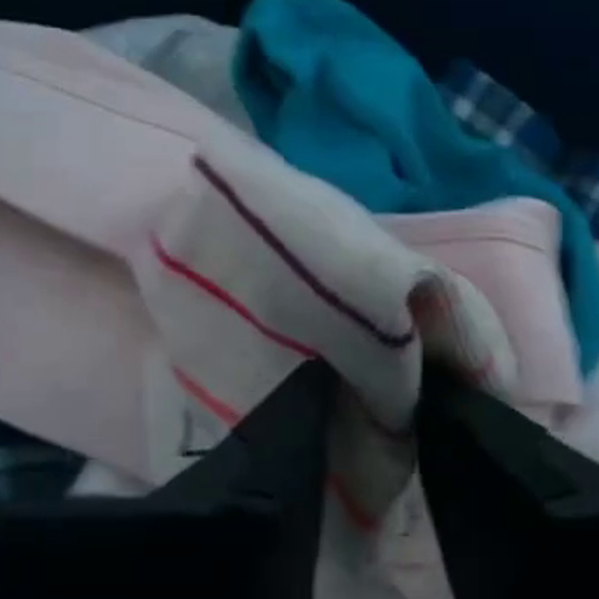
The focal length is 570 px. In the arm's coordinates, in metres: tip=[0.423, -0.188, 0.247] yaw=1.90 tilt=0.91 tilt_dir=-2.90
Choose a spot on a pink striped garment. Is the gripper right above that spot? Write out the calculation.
Pink striped garment: pixel (262, 269)
Spot straight below the gripper: (368, 382)
Error right in the image ≈ -0.022 m
Error up in the image ≈ 0.014 m
Image right, in the arm's axes = (cos(yaw), sin(yaw)) = (cos(1.90), sin(1.90)) = (-0.323, 0.946)
Image up, in the arm's axes = (-sin(yaw), cos(yaw)) = (-0.946, -0.323)
Move = error right × image right + error up × image up = -0.022 × (-0.323, 0.946) + 0.014 × (-0.946, -0.323) = (-0.006, -0.025) m
Goal = tip + move = (0.423, -0.188) + (-0.006, -0.025) = (0.417, -0.213) m
Length of the move = √((-0.006)² + (-0.025)²) = 0.026 m
Lined up (within 0.02 m)? 0.026 ≥ 0.02, so no
